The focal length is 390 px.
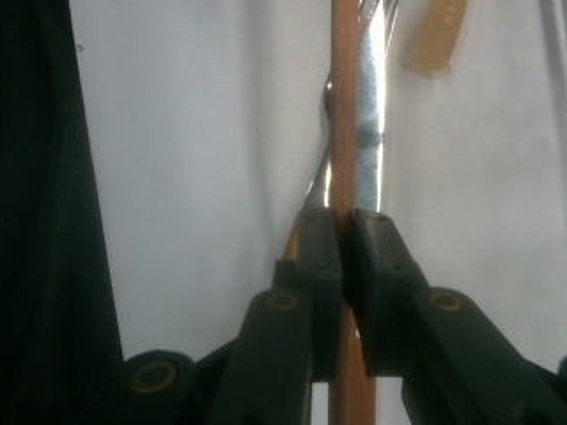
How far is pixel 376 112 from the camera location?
0.578 ft

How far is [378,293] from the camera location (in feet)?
0.23

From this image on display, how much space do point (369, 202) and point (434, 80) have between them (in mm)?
67

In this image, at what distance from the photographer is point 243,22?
176 millimetres

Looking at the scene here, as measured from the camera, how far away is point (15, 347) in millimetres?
210

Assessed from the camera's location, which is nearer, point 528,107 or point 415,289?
point 415,289

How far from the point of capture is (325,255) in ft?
0.26

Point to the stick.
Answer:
(342, 107)

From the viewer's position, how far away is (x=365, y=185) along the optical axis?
0.18m

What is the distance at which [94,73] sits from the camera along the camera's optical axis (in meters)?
0.17

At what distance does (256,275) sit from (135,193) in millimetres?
64

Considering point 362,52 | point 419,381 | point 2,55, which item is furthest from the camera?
point 2,55

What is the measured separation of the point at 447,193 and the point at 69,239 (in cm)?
18.0

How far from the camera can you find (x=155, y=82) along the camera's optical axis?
174 millimetres

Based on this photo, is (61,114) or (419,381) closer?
(419,381)

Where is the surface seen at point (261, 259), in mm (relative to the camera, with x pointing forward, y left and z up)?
(175, 10, -21)

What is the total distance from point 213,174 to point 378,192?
7.6cm

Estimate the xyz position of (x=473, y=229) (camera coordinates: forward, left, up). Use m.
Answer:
(0.179, -0.091, -0.008)
